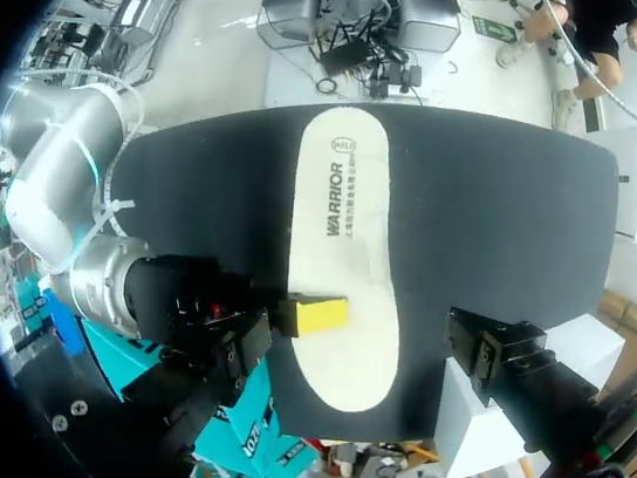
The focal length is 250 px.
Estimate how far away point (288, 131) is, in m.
0.318
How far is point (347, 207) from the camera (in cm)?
17.6
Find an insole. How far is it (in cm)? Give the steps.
Position in the image: (341, 205)
Opposite edges: (289, 262), (387, 257)
Apparent size = sqrt((387 - 289)^2 + (262 - 257)^2) = 98 px
True size: about 7.1 cm
Distance = focal length * true size / apparent size = 250 * 7.1 / 98 = 18.1 cm
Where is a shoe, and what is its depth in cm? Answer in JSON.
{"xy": [509, 53], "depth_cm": 87.4}
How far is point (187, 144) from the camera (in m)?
0.322
